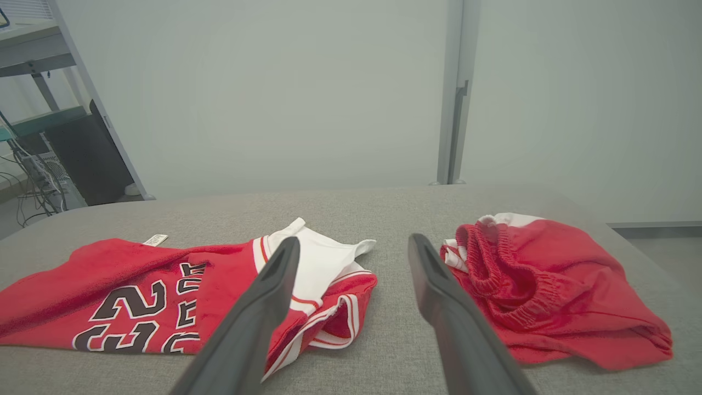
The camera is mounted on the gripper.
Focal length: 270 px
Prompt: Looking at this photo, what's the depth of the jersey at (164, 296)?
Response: Its depth is about 273 mm.

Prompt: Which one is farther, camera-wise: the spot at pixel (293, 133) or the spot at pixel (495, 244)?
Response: It's the spot at pixel (293, 133).

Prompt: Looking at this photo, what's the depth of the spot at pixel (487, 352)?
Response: 60 mm, roughly.

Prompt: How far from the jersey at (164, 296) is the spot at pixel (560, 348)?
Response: 355 mm or so.

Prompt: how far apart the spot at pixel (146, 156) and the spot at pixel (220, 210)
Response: I'd say 605 mm.

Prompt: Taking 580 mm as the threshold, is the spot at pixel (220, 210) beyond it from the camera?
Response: no

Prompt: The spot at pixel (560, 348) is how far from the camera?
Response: Close to 198 mm.

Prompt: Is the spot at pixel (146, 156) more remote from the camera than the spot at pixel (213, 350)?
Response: yes

